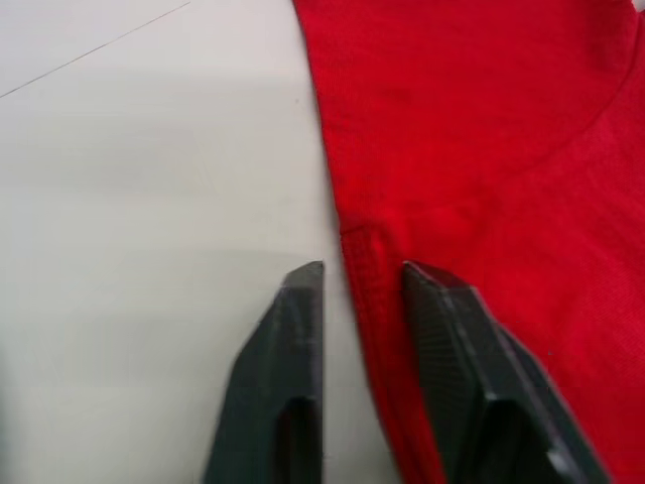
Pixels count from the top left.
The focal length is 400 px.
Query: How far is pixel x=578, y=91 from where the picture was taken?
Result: That's 13.2 cm.
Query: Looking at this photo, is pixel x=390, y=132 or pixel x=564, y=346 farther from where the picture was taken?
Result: Pixel x=390, y=132 is more distant.
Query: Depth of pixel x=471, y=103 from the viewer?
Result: It's roughly 12.7 cm from the lens.
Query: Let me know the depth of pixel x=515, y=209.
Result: Somewhere near 11.2 cm.
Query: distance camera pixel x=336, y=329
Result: Its depth is about 9.5 cm.
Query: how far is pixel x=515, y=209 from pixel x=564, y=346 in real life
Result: About 3.9 cm apart.
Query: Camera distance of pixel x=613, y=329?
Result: 10.0 cm, roughly.
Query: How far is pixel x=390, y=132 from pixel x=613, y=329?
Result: Straight line: 7.9 cm.
